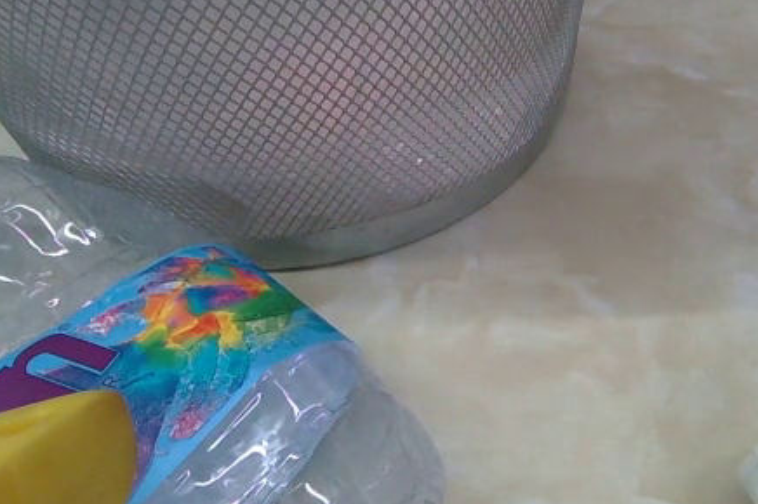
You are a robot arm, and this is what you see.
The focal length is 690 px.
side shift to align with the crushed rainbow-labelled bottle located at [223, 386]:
Left by 4.7 cm
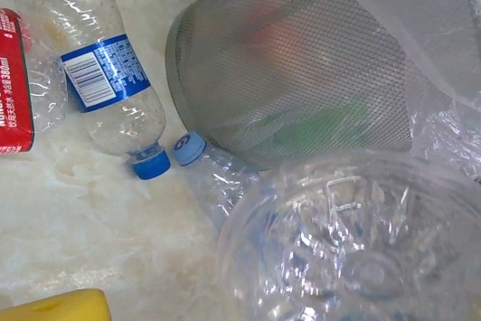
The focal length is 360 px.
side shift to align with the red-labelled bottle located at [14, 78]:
Left by 15.7 cm
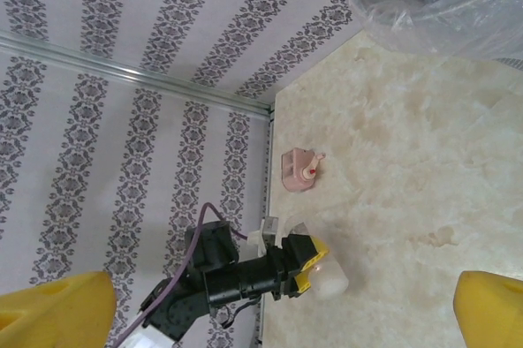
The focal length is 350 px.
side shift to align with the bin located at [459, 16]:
Right by 9.7 cm
